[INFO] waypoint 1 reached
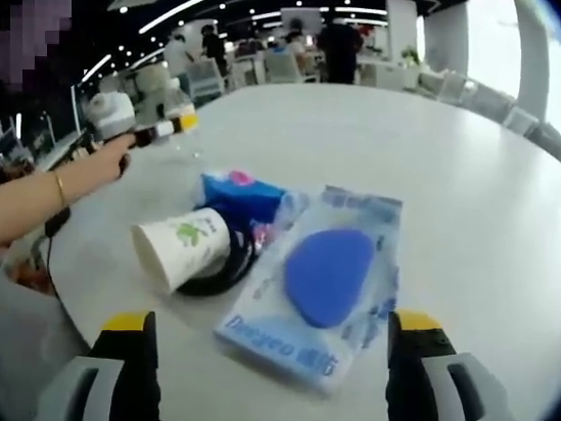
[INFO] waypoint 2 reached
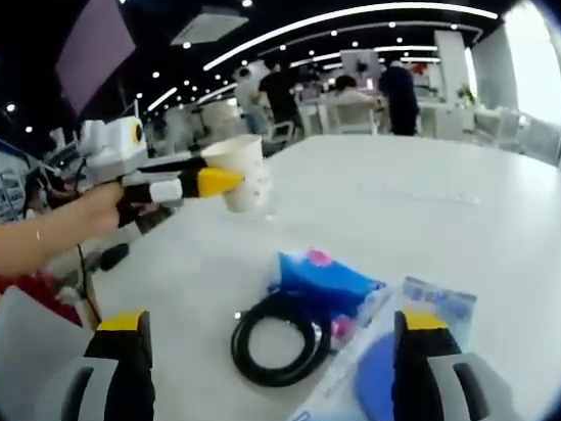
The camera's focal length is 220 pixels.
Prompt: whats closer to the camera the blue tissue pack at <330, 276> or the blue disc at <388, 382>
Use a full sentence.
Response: Of the two, the blue tissue pack at <330, 276> and the blue disc at <388, 382>, the one nearest the camera is the blue disc.

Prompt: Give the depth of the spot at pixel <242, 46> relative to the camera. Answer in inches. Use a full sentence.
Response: The camera sees the spot at pixel <242, 46> at a depth of 141.7 inches.

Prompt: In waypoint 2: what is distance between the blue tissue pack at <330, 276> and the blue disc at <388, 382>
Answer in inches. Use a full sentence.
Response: A straight line from the blue tissue pack at <330, 276> to the blue disc at <388, 382> would be 5.7 inches long.

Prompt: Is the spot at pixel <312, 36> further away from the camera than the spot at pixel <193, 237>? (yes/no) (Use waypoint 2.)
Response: yes

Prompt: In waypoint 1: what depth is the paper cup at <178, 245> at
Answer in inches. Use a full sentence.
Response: The camera is separated from the paper cup at <178, 245> by 6.4 inches.

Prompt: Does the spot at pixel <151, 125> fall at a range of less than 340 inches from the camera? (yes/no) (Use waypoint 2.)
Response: yes

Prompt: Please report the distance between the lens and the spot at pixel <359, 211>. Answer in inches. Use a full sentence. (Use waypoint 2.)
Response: The spot at pixel <359, 211> lies at roughly 15.9 inches from the camera.

